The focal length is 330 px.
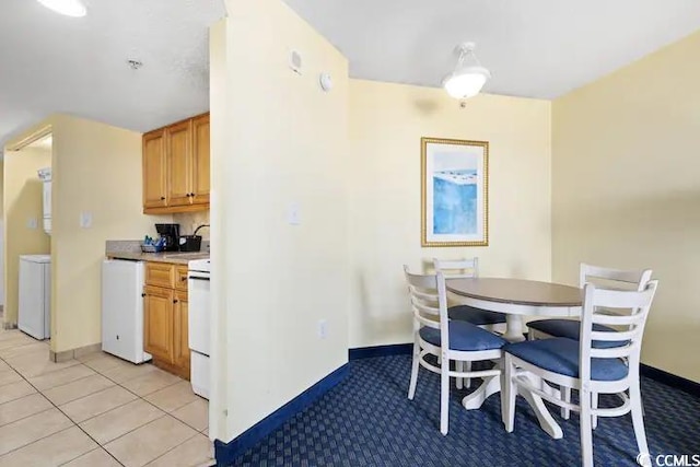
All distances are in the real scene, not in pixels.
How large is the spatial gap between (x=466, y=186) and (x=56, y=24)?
2.99m

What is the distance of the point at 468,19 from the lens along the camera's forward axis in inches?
80.0

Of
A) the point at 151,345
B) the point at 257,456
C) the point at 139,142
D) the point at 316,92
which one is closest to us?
the point at 257,456

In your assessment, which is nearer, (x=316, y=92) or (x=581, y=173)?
(x=316, y=92)

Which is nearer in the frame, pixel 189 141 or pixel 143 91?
pixel 143 91

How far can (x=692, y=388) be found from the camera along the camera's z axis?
220 cm

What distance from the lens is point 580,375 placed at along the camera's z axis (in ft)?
4.84

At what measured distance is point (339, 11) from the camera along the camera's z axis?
1940mm

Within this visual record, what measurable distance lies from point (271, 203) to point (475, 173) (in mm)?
2061

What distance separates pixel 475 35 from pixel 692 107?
1.54 metres

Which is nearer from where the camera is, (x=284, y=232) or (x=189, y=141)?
(x=284, y=232)

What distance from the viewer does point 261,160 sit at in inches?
69.7

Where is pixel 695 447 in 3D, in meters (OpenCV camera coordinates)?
(1.72, 1.07, 1.66)

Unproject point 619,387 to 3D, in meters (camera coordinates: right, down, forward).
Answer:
(1.22, 0.70, 1.50)

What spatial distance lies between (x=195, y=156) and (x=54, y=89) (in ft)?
3.30

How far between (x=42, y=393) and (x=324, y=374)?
195cm

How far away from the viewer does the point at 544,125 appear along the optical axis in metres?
3.28

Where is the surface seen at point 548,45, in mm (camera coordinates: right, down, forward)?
(1394, -1321, 2334)

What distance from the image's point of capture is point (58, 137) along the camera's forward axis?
2.84 metres

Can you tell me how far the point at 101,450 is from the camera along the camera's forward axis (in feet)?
5.53

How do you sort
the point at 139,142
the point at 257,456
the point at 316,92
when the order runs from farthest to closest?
1. the point at 139,142
2. the point at 316,92
3. the point at 257,456

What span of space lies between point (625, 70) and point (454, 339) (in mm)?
2568

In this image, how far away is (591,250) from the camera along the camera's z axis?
2887 millimetres
